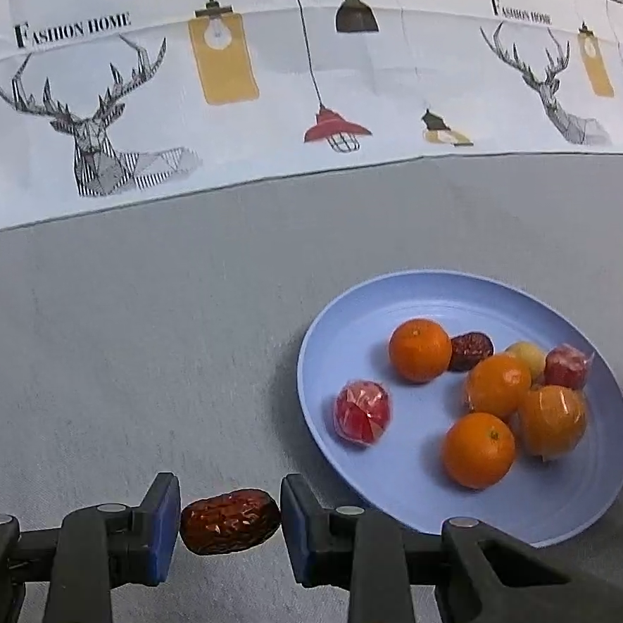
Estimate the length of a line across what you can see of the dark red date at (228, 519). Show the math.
True size ≈ 1.6 cm
Endpoints: (222, 494), (237, 551)
Size in the image = √((237 − 222)² + (551 − 494)²) = 59 px
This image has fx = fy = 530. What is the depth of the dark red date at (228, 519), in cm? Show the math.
Depth = focal length × true size / size in the image = 530 × 1.6 / 59 = 14.4 cm
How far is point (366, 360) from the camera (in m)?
0.302
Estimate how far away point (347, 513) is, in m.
0.106
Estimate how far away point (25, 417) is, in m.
0.286
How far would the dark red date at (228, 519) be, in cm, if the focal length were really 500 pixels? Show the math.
Depth = focal length × true size / size in the image = 500 × 1.6 / 59 = 13.6 cm
